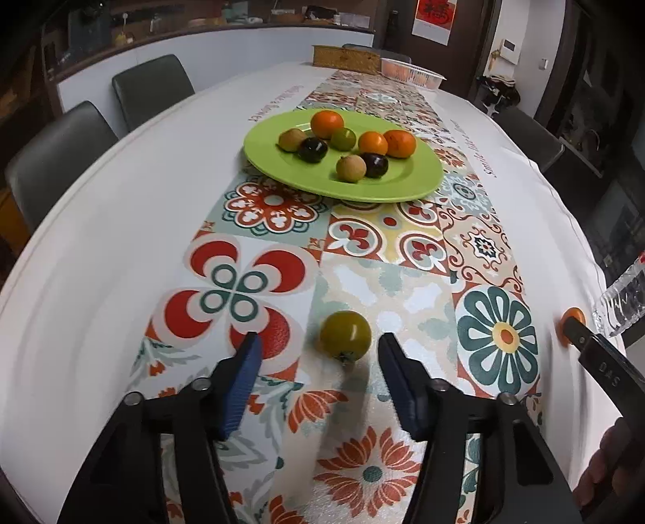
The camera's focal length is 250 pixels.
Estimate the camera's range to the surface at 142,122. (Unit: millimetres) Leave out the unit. 606
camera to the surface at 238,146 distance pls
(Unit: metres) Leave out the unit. 0.257
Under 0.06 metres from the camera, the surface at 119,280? No.
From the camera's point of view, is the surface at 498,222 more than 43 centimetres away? No.
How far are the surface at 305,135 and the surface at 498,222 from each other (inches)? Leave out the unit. 9.2
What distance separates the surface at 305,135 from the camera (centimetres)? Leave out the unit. 22.6
